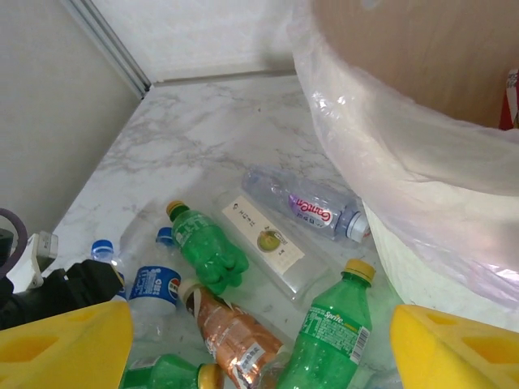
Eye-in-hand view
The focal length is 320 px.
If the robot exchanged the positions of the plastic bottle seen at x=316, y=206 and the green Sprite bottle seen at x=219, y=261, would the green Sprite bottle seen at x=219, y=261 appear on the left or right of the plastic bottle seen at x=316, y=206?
right

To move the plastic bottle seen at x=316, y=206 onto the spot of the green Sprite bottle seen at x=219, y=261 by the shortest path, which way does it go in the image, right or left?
left

